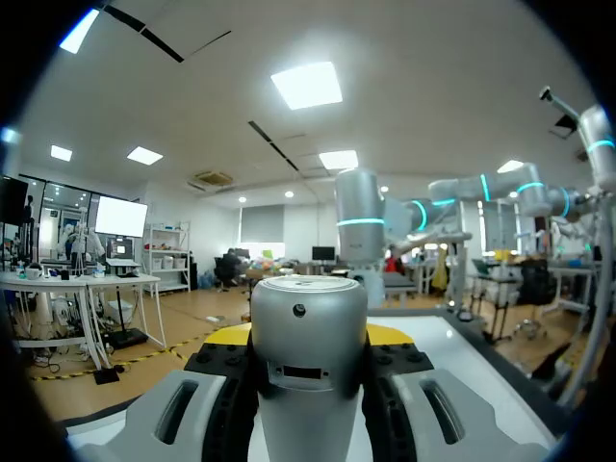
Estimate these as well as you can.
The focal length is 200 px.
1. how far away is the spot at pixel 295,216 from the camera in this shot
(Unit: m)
Around 5.28m.
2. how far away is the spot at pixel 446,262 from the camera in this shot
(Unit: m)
Around 3.64m.
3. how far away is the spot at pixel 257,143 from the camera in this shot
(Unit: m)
Around 2.78m.
